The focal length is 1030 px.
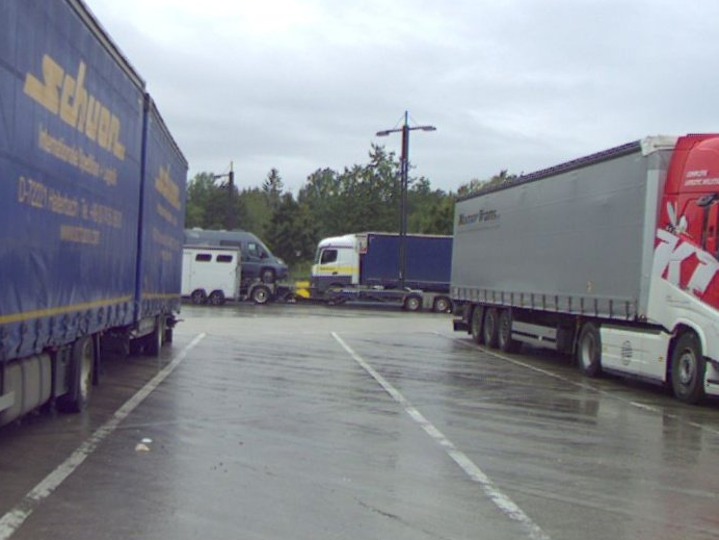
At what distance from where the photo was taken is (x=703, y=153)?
1673 cm

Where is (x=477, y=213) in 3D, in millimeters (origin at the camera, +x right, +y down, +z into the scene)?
(3031, -1437, 29099)

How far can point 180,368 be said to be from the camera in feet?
52.7

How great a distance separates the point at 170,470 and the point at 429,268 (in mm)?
52474

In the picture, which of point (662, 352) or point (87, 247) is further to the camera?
point (662, 352)

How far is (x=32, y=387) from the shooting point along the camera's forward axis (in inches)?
343

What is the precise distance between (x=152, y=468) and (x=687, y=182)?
455 inches

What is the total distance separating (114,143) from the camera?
11.5m

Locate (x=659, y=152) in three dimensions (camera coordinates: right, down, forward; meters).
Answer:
(4.61, -1.77, 17.77)

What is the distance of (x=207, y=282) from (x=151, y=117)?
32924 millimetres

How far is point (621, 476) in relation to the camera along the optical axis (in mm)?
9416

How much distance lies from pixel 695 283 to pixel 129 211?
860cm

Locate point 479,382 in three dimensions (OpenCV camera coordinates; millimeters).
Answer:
(1830, 1715, 17017)

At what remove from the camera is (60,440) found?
8.90m

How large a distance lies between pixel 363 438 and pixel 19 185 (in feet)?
14.8

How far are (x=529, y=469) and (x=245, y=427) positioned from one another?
289 centimetres

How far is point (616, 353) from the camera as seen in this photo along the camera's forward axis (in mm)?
19107

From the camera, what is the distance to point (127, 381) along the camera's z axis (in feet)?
46.0

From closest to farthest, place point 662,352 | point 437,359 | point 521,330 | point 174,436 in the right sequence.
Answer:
1. point 174,436
2. point 662,352
3. point 437,359
4. point 521,330

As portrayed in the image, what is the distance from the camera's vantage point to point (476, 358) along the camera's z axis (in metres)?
22.7

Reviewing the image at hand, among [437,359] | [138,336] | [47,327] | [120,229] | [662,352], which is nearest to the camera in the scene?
[47,327]

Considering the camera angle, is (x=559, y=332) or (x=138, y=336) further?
(x=559, y=332)
